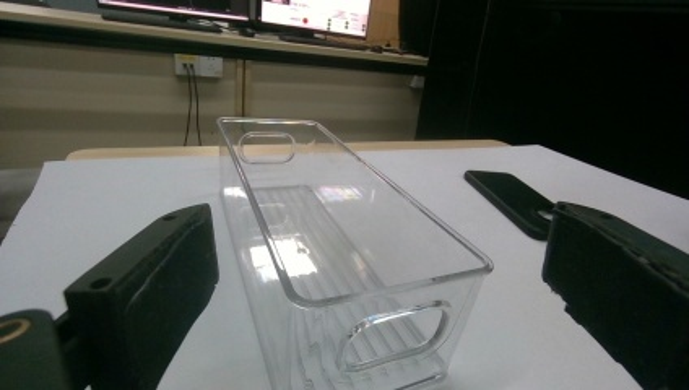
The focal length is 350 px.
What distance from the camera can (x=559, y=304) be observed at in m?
0.266

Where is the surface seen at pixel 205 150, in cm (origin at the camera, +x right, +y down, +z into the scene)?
(-20.1, -6.4, 50.5)

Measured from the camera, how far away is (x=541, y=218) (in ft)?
1.239

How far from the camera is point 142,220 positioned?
0.301 metres

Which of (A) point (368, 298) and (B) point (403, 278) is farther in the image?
(B) point (403, 278)

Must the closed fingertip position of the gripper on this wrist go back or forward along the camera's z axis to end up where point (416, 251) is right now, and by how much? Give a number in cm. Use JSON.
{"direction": "forward", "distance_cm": 10.2}

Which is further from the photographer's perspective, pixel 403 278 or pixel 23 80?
pixel 23 80

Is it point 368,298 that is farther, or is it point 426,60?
point 426,60

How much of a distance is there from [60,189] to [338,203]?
10.23 inches

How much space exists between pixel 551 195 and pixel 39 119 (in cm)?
153.1

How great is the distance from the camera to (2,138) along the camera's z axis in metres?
1.171

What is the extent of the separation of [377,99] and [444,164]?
1.420 m

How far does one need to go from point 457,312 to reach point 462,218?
0.731 feet

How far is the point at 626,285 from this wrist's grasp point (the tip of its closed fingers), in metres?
0.065

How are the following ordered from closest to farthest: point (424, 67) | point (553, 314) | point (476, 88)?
point (553, 314) < point (424, 67) < point (476, 88)

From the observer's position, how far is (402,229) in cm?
23.0

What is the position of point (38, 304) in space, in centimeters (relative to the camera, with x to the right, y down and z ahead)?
(-18.4, 6.6, 21.0)

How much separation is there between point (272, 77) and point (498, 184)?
1.311 metres

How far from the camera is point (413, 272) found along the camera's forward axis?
0.724ft

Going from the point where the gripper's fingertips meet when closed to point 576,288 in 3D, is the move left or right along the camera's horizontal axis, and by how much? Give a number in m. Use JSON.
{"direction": "right", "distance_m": 0.044}

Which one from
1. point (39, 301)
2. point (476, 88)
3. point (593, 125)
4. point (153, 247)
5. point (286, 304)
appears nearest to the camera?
point (153, 247)

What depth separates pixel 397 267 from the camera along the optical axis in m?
0.240

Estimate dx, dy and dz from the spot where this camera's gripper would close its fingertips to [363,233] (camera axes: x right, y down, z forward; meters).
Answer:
(0.005, 0.023, 0.170)

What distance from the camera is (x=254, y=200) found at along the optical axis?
0.186 metres

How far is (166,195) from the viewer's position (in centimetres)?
34.2

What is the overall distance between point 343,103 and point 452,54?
0.570 meters

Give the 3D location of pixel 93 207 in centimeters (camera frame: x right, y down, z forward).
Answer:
(-22.2, 1.1, 30.9)
